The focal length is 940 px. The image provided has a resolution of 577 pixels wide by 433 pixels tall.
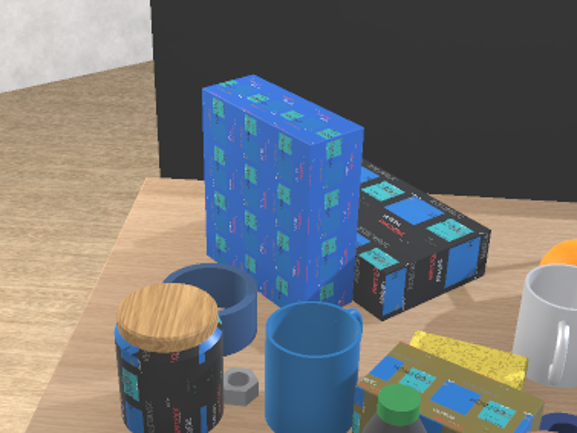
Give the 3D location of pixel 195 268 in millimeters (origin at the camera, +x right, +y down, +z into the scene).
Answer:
(-93, 52, 940)

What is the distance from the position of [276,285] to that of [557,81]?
51.9 centimetres

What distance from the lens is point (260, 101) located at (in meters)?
0.928

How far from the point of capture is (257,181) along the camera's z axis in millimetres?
927

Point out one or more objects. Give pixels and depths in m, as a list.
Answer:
- mug [562,326]: 0.817 m
- box [452,423]: 0.704 m

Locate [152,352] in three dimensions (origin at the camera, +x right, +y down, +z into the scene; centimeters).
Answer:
(-10.7, 10.7, 74.1)

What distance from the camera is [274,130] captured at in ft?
2.887

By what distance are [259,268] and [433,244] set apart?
182mm

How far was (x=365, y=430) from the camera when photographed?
67.7cm

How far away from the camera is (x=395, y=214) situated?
3.352ft

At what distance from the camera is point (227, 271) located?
0.940 metres

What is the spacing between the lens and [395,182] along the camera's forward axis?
1.088m

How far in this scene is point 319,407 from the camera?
773 mm
